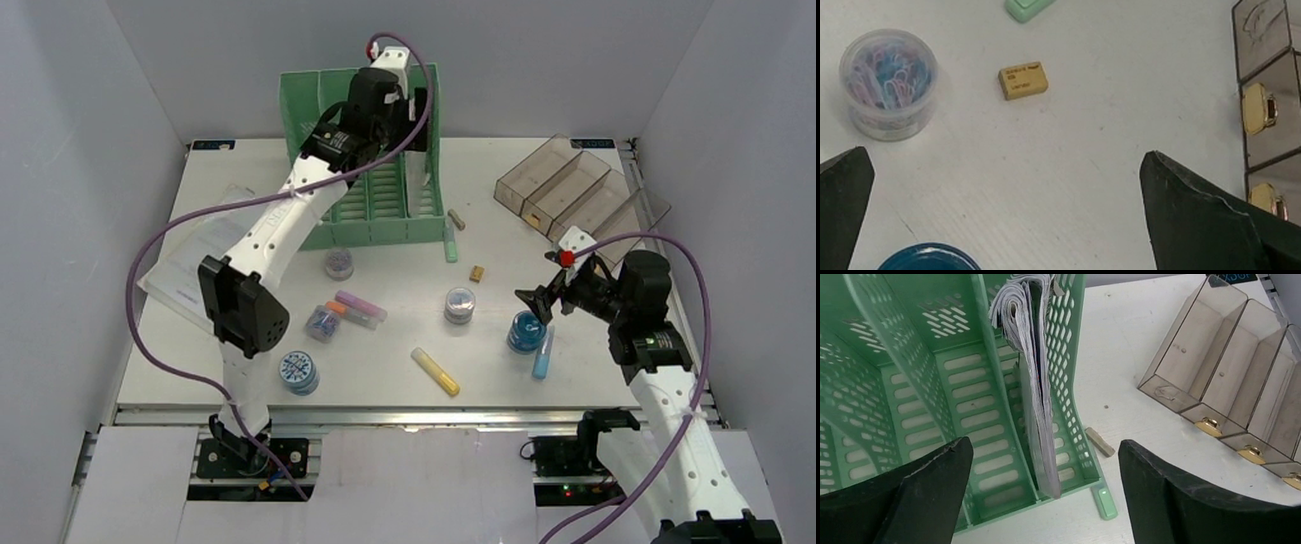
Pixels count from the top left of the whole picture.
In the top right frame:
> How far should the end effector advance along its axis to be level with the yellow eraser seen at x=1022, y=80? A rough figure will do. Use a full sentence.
The forward distance from the fingertips along the approach axis to the yellow eraser seen at x=1022, y=80 is 0.17m.
